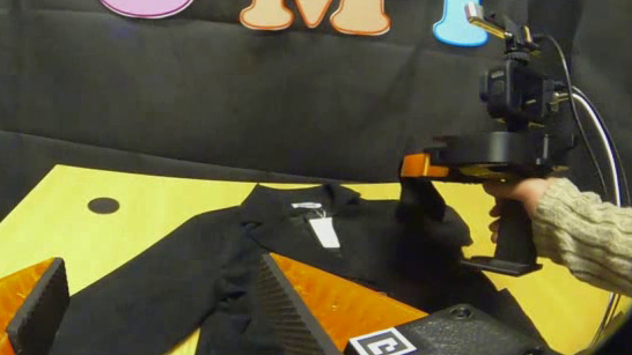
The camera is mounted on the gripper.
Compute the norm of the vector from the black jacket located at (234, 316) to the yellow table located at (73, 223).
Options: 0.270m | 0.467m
0.270m
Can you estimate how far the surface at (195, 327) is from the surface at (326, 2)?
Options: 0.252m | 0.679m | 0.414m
0.679m
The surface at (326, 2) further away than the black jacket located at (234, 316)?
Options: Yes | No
Yes
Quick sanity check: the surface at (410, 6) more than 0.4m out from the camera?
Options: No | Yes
Yes
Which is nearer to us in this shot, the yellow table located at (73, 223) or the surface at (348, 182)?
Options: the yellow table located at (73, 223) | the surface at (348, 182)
the yellow table located at (73, 223)
